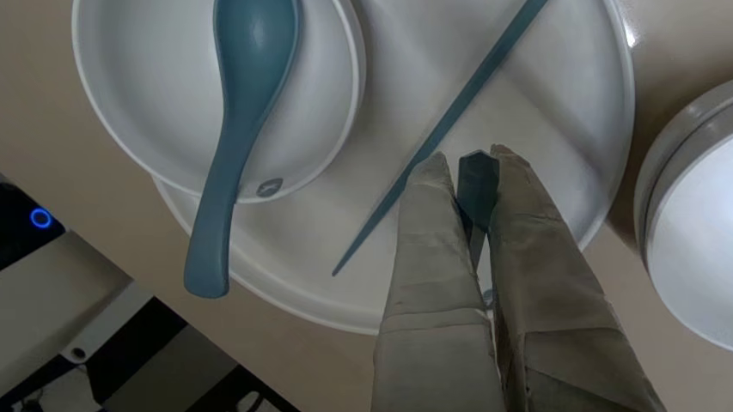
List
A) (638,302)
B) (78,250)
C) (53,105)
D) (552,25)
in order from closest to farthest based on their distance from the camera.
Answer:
1. (552,25)
2. (638,302)
3. (53,105)
4. (78,250)

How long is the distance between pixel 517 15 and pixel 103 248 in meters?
0.283

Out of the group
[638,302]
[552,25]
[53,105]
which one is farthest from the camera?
[53,105]

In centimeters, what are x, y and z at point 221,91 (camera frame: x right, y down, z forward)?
(-6.8, -5.5, 27.2)

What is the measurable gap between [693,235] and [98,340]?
44.1 centimetres

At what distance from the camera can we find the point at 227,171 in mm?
241

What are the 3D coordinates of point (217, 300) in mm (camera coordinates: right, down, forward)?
(-91, 59, 360)

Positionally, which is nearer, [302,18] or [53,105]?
[302,18]

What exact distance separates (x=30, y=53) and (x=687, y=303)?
350mm

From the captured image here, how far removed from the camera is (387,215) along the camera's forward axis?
0.297 metres

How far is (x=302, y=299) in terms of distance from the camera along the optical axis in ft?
1.085

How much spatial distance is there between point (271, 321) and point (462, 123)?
178 millimetres

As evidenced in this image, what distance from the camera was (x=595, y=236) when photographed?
0.281 m

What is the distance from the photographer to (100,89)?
0.795 feet

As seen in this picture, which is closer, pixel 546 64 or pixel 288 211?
pixel 546 64

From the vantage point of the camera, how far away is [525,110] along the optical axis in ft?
0.845

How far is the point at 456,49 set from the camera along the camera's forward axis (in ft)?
0.834

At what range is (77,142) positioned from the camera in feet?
1.098

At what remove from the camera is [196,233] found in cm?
23.8

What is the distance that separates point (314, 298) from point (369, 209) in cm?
6.8

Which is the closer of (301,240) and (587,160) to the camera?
(587,160)

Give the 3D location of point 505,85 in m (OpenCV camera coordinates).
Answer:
(0.066, -0.057, 0.255)

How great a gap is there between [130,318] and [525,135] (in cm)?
35.3
